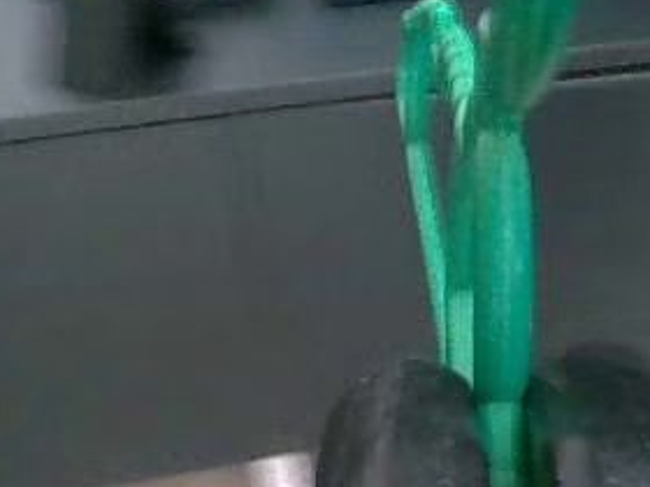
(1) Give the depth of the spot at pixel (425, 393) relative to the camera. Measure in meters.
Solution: 0.077 m
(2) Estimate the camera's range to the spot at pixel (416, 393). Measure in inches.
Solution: 3.0 in
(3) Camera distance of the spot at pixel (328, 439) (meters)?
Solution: 0.080 m
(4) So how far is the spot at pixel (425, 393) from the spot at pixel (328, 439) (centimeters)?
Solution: 1.0 cm
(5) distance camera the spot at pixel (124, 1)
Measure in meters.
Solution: 0.588 m
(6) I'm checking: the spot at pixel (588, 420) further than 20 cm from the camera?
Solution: no
